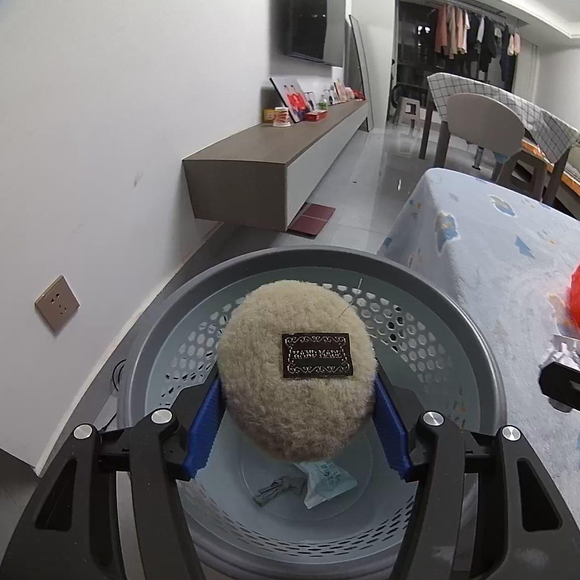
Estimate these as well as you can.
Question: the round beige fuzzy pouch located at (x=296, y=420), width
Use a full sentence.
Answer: A grasp on the round beige fuzzy pouch located at (x=296, y=420) requires a jaw opening of about 57 mm.

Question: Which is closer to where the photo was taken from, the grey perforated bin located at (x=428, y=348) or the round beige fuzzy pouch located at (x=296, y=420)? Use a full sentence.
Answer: Comparing the grey perforated bin located at (x=428, y=348) with the round beige fuzzy pouch located at (x=296, y=420), the nearer to the camera is the round beige fuzzy pouch.

